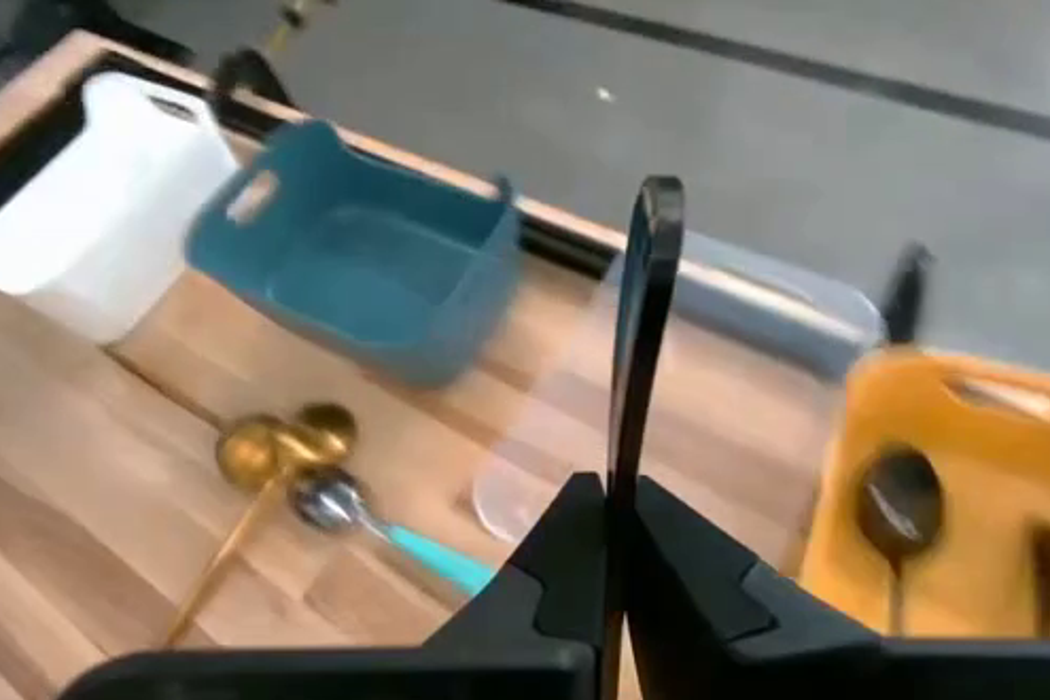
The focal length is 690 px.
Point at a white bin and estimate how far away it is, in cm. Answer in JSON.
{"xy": [96, 247], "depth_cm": 47.3}
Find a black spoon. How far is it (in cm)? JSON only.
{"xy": [902, 486], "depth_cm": 34.1}
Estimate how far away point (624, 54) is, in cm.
187.9
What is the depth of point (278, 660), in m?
0.035
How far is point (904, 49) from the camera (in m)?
1.741
